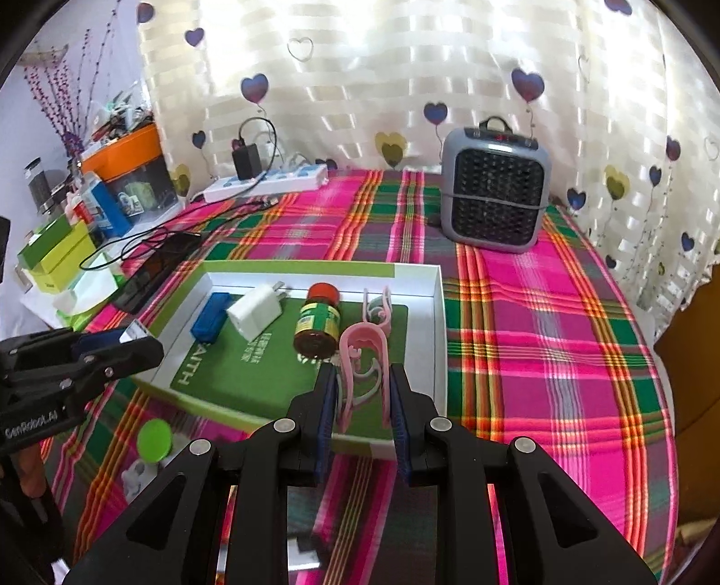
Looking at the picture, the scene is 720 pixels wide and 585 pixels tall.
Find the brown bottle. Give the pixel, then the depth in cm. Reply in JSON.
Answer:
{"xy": [317, 326], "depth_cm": 18.7}

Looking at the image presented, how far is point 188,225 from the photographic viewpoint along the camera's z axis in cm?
42.3

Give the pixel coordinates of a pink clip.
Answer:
[365,360]

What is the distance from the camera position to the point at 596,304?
216 mm

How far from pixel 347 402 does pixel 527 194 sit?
0.831 ft

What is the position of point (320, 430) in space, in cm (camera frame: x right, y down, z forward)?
(-1.2, 4.2, 7.7)

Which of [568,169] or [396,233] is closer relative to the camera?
[396,233]

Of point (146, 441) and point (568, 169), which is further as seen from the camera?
point (568, 169)

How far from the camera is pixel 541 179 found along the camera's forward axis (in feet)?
0.708

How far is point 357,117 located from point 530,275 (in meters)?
0.402

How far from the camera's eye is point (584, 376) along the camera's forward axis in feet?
0.534

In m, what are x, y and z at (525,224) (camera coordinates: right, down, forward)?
(0.170, -0.071, 0.247)

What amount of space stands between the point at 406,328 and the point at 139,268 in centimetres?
38.2

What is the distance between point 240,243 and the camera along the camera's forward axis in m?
0.343

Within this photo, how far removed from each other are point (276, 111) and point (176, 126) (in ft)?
0.726

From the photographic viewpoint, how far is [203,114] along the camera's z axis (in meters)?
0.460

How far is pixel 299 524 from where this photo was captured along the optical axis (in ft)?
0.385

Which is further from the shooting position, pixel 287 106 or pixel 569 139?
pixel 287 106

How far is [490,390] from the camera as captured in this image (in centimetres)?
17.2
